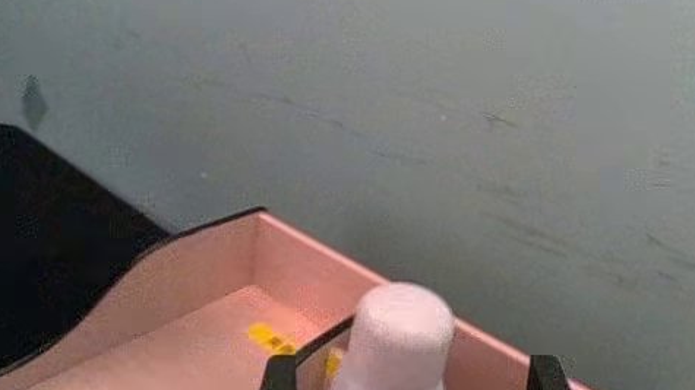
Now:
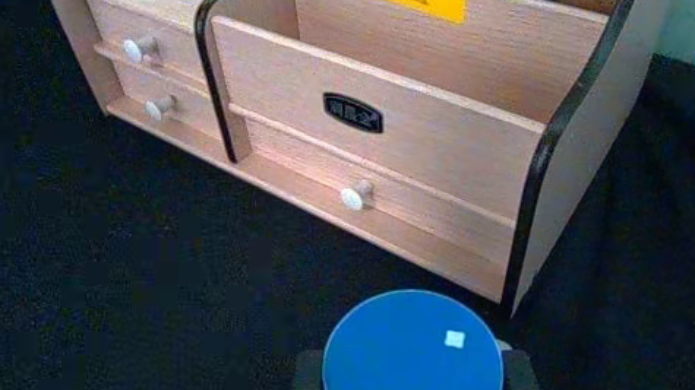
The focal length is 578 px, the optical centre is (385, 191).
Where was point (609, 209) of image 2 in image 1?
out of view
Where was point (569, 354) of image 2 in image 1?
out of view
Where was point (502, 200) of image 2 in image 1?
out of view
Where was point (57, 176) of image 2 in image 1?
out of view
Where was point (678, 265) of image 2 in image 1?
out of view
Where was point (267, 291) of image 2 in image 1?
out of view
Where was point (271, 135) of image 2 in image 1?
out of view
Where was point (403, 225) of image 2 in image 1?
out of view
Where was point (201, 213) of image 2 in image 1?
out of view
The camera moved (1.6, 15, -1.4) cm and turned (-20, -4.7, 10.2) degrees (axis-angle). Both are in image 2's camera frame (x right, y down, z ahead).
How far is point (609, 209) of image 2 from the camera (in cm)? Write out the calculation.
Same point in image 1: out of view, so can't triangulate
Estimated depth: about 28.6 cm
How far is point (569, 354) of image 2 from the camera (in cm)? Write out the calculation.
Same point in image 1: out of view, so can't triangulate
Estimated depth: about 23.2 cm
